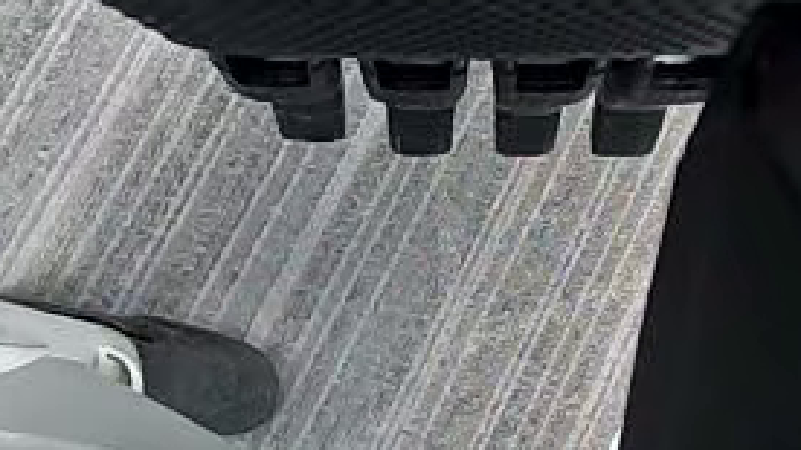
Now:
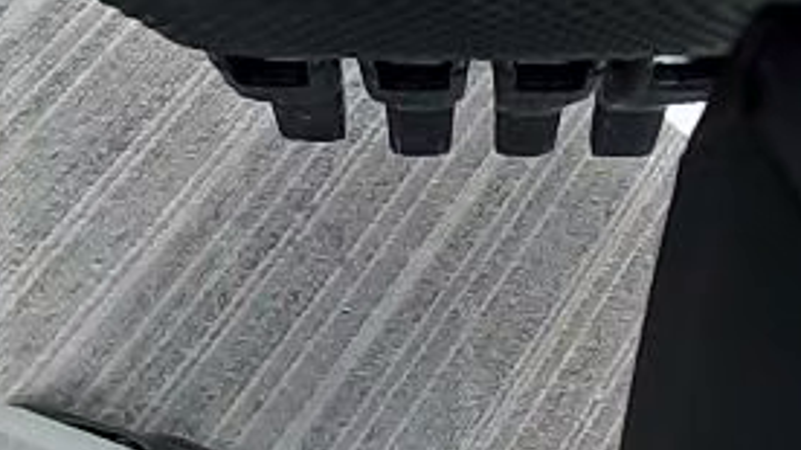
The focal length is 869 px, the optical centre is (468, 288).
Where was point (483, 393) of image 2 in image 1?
[463, 237]
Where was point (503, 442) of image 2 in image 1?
[490, 284]
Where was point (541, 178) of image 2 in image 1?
hidden
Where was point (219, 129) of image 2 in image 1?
out of view
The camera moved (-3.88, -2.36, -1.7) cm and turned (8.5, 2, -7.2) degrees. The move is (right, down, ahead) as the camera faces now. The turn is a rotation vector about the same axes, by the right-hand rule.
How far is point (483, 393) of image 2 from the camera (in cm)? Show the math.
In image 1: (463, 237)
Lens distortion: small
Without the rotation = (463, 237) rotated by (-8.5, -2, 7.2) degrees = (431, 364)
Shift in x = 431 − 483 = -52 px
Pixels from centre = 431 − 468 = -37 px
Depth = (focal length × move right − pixels from centre × move ahead) ÷ shift = (869 × (-3.88) − (-37) × (-1.7)) ÷ (-52) = (-3371.72 − 62.9) ÷ (-52) = -3434.62 ÷ (-52) = 66.1 cm
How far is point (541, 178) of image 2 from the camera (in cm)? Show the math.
In image 1: hidden, so can't triangulate
Depth ≈ 68.5 cm
